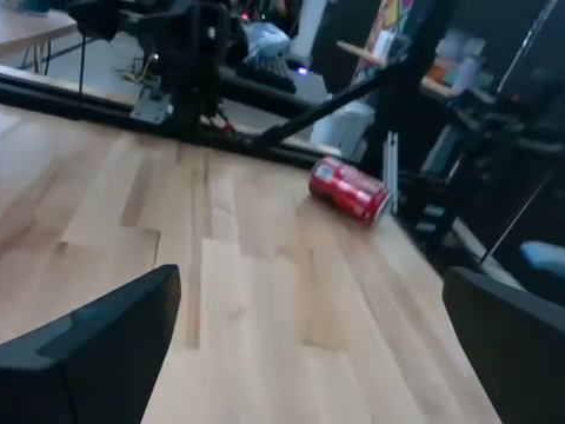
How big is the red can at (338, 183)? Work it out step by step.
Physical span: about 13.0 cm
Endpoints: (312, 169), (385, 209)
Span in the image = sqrt((385 - 312)^2 + (209 - 169)^2) = 83 px
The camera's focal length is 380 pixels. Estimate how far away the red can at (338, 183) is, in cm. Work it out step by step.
Distance = focal length * physical span / span in the image = 380 * 13.0 / 83 = 59.5 cm
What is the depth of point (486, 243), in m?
3.03
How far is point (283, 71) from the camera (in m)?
1.00
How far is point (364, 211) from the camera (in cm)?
57.8
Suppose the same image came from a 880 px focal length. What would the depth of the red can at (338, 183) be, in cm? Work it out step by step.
Distance = focal length * physical span / span in the image = 880 * 13.0 / 83 = 137.8 cm
